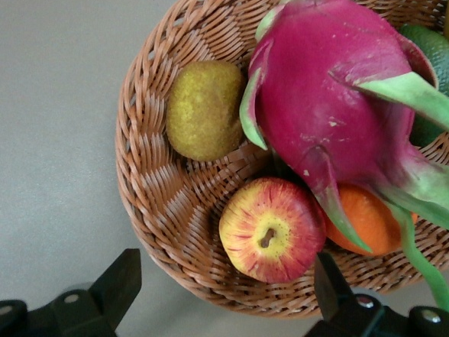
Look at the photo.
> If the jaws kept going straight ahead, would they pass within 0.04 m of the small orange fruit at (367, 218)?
no
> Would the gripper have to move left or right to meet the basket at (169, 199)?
left
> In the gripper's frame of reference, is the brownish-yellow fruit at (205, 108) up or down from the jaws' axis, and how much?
up by 0.090 m
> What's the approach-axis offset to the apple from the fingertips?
about 0.026 m
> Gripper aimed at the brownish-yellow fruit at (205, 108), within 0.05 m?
no
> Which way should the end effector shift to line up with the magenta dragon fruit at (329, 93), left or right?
right
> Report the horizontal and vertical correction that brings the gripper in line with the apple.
right by 0.027 m and up by 0.014 m
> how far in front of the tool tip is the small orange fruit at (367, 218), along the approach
about 0.027 m
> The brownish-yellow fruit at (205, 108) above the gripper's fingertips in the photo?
yes
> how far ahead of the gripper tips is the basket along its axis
about 0.044 m
